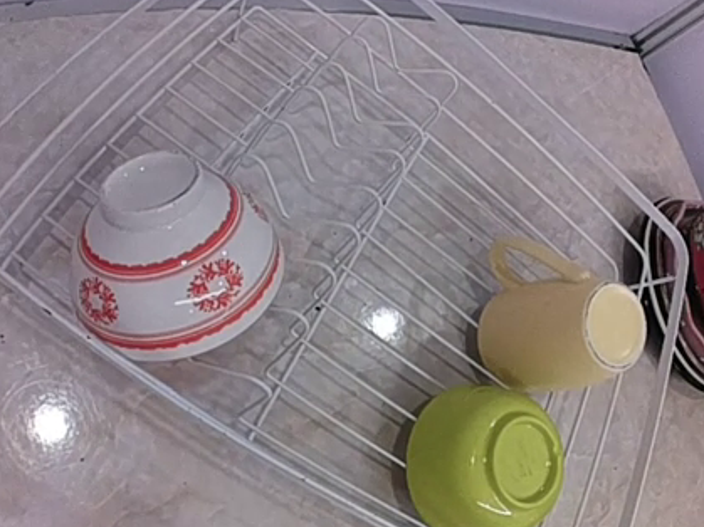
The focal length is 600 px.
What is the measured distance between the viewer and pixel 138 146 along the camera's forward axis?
0.38 m

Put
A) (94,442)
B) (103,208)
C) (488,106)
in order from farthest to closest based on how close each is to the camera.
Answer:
(488,106) > (94,442) > (103,208)

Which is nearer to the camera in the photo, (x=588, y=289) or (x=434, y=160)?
(x=588, y=289)

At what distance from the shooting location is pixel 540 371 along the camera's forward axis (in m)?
0.37

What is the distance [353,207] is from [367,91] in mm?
110

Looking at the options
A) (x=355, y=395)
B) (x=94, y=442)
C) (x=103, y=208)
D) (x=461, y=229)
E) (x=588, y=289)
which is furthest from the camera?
(x=461, y=229)

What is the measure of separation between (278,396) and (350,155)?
19.2cm

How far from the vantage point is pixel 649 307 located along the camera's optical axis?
0.52 meters

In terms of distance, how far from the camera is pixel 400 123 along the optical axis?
481 mm

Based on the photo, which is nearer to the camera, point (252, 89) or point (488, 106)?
point (252, 89)

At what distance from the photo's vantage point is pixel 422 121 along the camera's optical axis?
49.4cm

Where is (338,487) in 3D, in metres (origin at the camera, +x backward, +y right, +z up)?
(-0.358, -0.010, -0.141)

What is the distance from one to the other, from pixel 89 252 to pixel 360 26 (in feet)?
1.12

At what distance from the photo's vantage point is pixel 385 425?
0.39 meters

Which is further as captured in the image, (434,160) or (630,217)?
(630,217)

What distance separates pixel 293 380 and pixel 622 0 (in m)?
0.63

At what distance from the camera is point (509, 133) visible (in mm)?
540

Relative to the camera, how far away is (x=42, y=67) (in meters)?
0.36

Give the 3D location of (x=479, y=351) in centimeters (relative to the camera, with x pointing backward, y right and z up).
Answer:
(-44.2, 9.7, -6.7)

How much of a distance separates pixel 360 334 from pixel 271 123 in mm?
166

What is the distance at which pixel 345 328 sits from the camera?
400 mm

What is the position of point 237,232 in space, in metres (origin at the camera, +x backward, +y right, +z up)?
(-0.266, -0.052, 0.014)

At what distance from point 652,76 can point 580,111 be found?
0.969 ft
